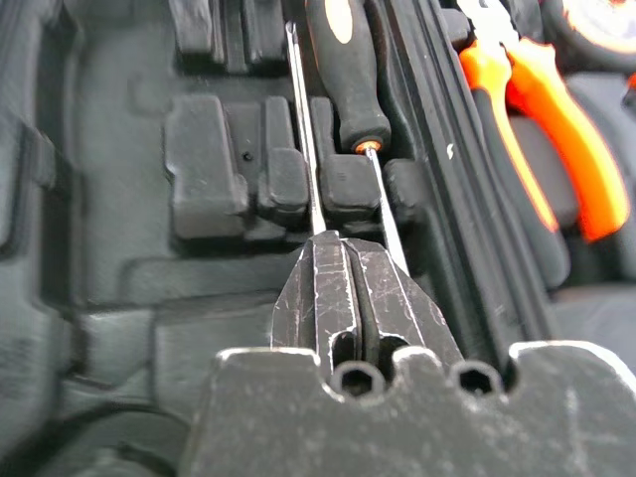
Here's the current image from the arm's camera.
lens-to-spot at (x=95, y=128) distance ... 13.3 centimetres
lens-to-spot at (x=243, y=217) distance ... 11.5 centimetres
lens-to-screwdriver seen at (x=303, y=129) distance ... 13.0 centimetres
